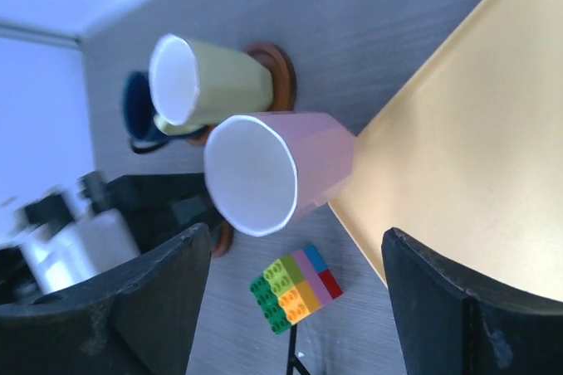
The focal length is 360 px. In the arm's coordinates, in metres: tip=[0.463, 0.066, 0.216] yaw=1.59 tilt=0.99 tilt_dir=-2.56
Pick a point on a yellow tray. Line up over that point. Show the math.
Yellow tray: pixel (506, 168)
Going straight down, the gripper lands at: (447, 192)
Error right in the image ≈ 0.044 m
Error up in the image ≈ 0.022 m
Image right, in the arm's axes = (cos(yaw), sin(yaw)) = (cos(1.59), sin(1.59)) = (-0.019, 1.000)
Image up, in the arm's axes = (-sin(yaw), cos(yaw)) = (-1.000, -0.019)
Move = error right × image right + error up × image up = 0.044 × (-0.019, 1.000) + 0.022 × (-1.000, -0.019) = (-0.023, 0.044) m
New position = tip + move = (0.463, 0.066) + (-0.023, 0.044) = (0.440, 0.110) m
Length of the move = √((-0.023)² + 0.044²) = 0.050 m
Lined up to begin with (within 0.02 m)? 0.050 ≥ 0.02, so no
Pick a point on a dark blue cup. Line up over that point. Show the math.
Dark blue cup: pixel (137, 103)
Going straight down, the gripper lands at: (447, 192)
Error right in the image ≈ -0.380 m
Error up in the image ≈ 0.103 m
Image right, in the arm's axes = (cos(yaw), sin(yaw)) = (cos(1.59), sin(1.59)) = (-0.019, 1.000)
Image up, in the arm's axes = (-sin(yaw), cos(yaw)) = (-1.000, -0.019)
Move = error right × image right + error up × image up = -0.380 × (-0.019, 1.000) + 0.103 × (-1.000, -0.019) = (-0.096, -0.382) m
New position = tip + move = (0.463, 0.066) + (-0.096, -0.382) = (0.367, -0.316) m
Length of the move = √((-0.096)² + (-0.382)²) = 0.394 m
Lined up to begin with (within 0.02 m)? 0.394 ≥ 0.02, so no
